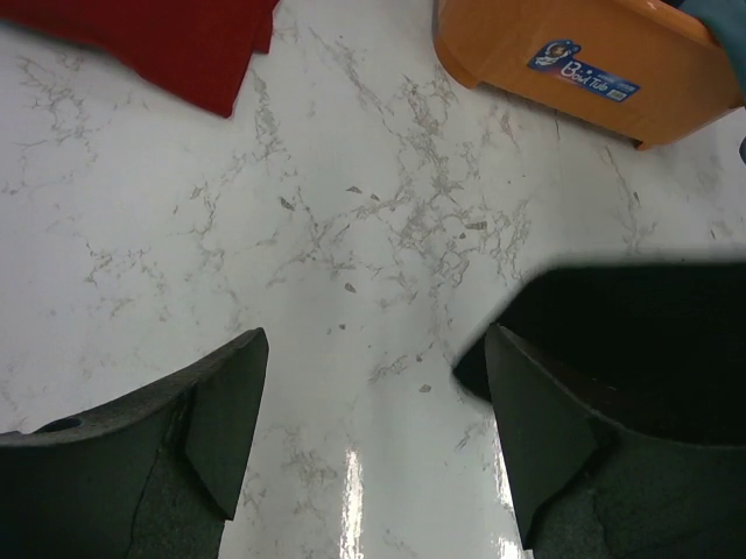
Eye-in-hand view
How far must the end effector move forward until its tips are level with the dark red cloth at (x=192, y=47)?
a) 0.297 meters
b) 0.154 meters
a
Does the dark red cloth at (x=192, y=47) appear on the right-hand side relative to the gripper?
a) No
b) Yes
a
